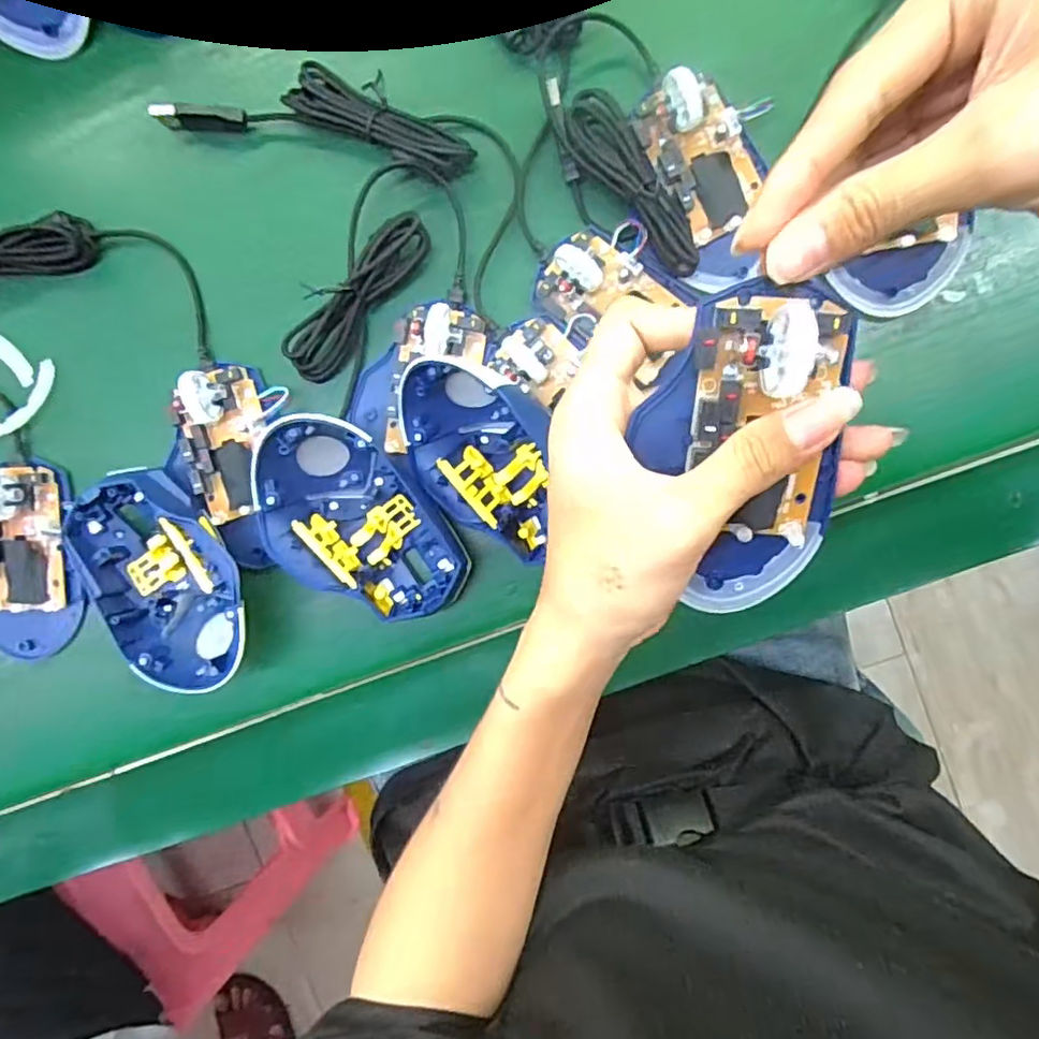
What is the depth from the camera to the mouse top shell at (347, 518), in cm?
32.4
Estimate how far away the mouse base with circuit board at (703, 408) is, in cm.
21.3
